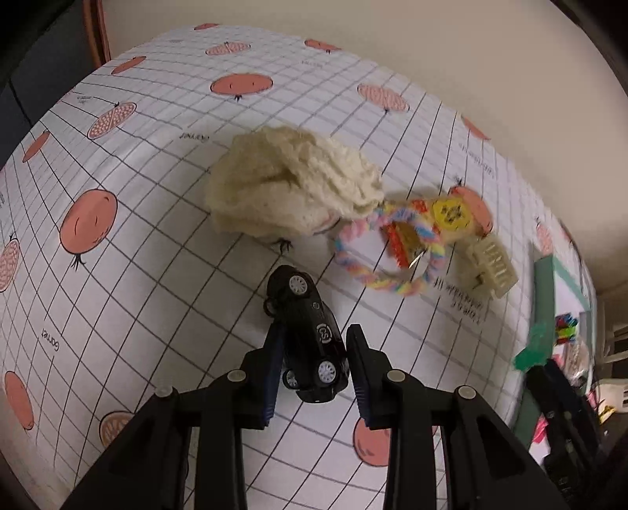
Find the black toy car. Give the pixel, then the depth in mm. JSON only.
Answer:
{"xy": [311, 333], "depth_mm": 106}

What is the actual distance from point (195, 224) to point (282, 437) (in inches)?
5.86

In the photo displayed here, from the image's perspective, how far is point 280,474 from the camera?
110 mm

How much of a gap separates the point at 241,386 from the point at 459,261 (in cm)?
19.4

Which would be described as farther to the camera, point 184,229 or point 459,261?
point 459,261

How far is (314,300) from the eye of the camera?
0.384ft

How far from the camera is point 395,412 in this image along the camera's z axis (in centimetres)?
6.3

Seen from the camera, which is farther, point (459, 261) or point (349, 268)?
point (459, 261)

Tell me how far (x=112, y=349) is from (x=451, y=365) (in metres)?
0.244

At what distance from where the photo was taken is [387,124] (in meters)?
0.223

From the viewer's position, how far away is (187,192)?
155 mm

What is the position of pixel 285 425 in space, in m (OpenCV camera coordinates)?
(-0.016, 0.093, 0.122)

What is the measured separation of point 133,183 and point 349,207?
0.567 feet

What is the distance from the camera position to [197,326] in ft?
0.428

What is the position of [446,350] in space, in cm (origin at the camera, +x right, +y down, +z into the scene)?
(10.2, 6.1, 15.6)

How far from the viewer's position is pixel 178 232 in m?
0.145

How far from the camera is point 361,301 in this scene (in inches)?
6.11
